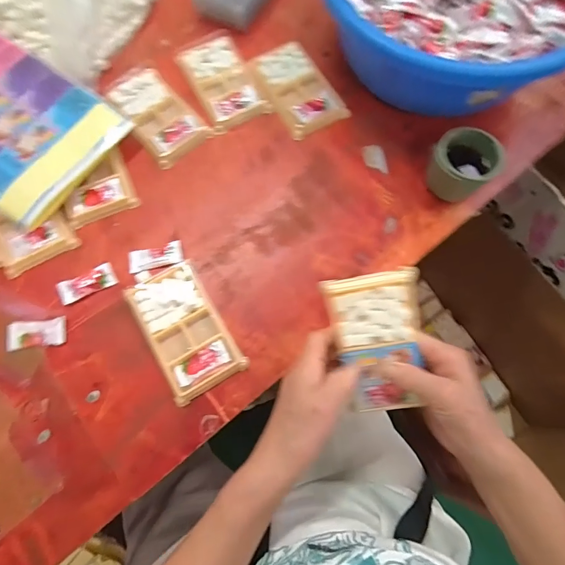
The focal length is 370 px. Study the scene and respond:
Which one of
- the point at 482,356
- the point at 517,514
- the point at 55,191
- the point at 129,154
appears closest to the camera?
the point at 517,514

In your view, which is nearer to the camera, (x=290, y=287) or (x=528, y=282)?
(x=290, y=287)

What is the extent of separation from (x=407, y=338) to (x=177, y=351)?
23.1cm

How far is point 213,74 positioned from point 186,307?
1.040 feet

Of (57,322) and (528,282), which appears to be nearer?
(57,322)

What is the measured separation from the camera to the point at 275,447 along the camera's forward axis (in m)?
0.30

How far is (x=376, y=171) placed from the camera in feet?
1.53

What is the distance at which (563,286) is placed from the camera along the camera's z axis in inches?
25.83

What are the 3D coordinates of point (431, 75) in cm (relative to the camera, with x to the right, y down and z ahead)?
(16.3, -22.6, 40.9)

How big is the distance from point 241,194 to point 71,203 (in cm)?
19.9

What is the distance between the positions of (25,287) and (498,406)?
1070 millimetres

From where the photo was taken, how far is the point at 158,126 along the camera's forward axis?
477 millimetres

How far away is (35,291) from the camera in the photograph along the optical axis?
418 millimetres

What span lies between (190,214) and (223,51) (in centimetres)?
24.4

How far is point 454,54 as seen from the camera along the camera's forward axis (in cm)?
39.5

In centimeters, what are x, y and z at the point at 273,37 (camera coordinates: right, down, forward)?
(-1.3, -34.4, 52.7)

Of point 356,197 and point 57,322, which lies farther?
point 356,197

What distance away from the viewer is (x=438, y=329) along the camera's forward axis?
38.92 inches

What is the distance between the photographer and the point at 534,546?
11.93 inches

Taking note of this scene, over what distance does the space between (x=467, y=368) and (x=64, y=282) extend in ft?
1.38

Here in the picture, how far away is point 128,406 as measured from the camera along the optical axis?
1.264ft

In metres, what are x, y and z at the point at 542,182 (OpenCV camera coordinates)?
(0.412, -0.158, 0.592)

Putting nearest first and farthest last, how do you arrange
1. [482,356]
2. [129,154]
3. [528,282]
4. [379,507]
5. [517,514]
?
1. [517,514]
2. [379,507]
3. [129,154]
4. [528,282]
5. [482,356]
